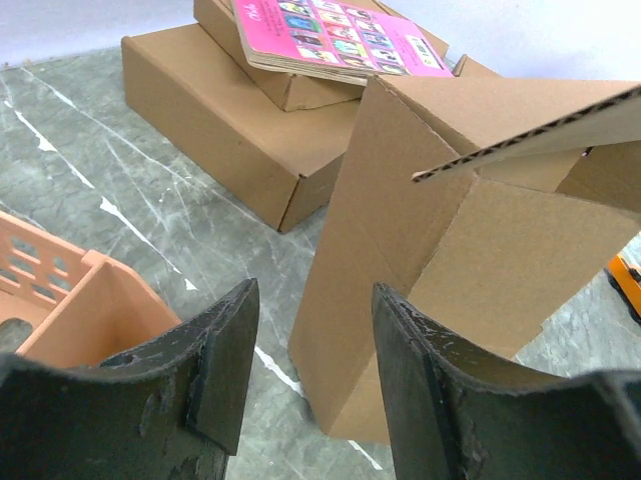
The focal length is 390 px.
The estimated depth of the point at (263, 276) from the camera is 28.5 centimetres.
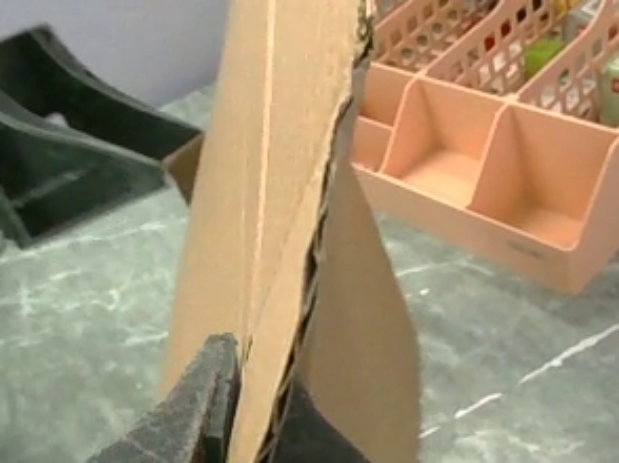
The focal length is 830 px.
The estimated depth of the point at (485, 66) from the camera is 66.4 centimetres.
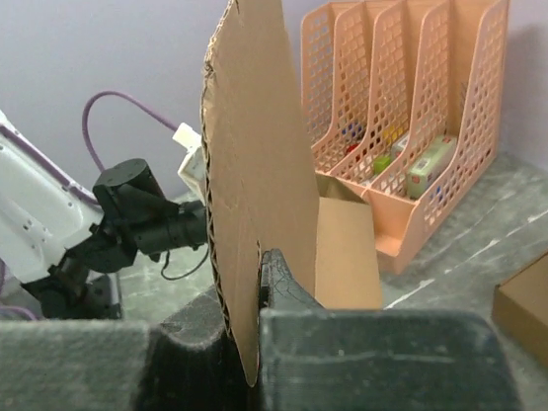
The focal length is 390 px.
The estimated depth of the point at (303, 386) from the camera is 3.0 centimetres.
